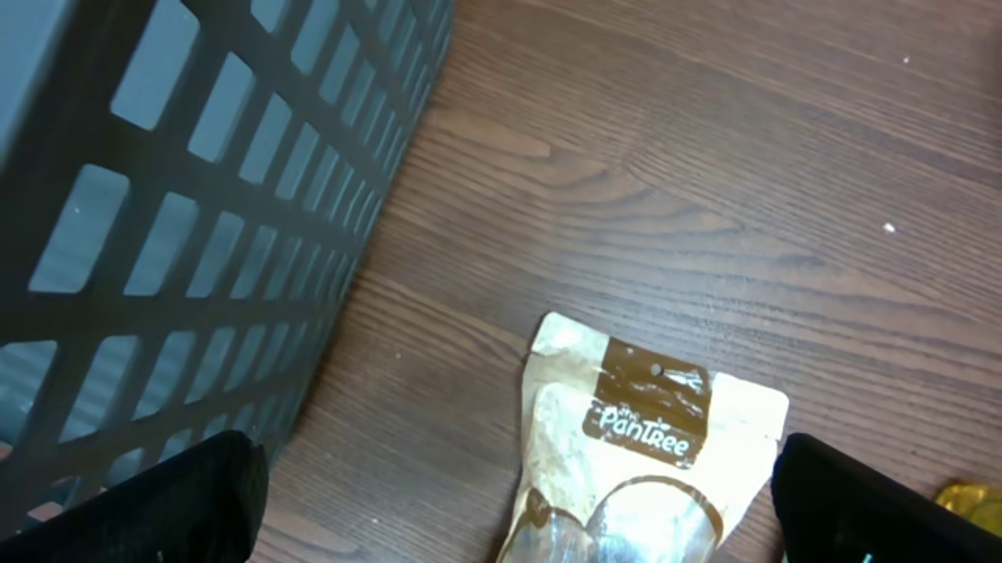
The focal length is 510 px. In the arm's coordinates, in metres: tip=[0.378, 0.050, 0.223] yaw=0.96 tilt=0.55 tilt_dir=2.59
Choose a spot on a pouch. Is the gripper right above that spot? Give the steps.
Pouch: pixel (658, 446)
Going straight down, the gripper lands at: (512, 371)
Error right in the picture: about 0.087 m
Error up in the picture: about -0.042 m
Picture right, in the arm's axes = (cos(yaw), sin(yaw)) = (cos(0.96), sin(0.96)) = (0.574, 0.819)
Picture up, in the arm's axes = (-sin(yaw), cos(yaw)) = (-0.819, 0.574)
Move = error right * picture right + error up * picture up = 0.087 * (0.574, 0.819) + (-0.042) * (-0.819, 0.574) = (0.084, 0.047) m
New position = tip + move = (0.378, 0.050) + (0.084, 0.047) = (0.462, 0.097) m
Length of the move = sqrt(0.084^2 + 0.047^2) = 0.096 m
Lined up (within 0.02 m)? 0.096 >= 0.02, so no
